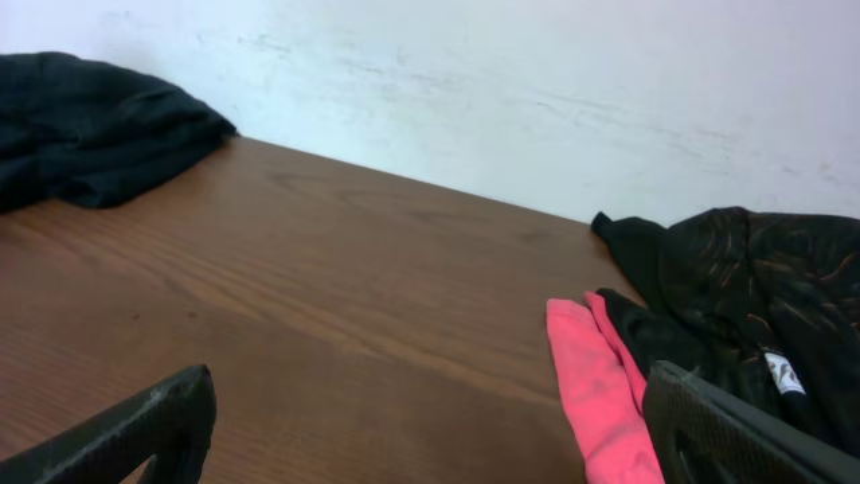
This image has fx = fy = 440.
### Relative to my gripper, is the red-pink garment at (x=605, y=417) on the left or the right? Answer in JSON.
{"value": "right"}

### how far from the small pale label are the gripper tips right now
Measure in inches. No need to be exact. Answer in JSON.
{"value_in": 14}

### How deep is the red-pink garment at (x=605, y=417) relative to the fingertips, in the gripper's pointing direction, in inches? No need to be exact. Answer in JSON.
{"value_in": 6}

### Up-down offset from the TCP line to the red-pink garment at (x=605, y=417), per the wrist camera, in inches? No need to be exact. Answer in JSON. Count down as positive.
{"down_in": 7}

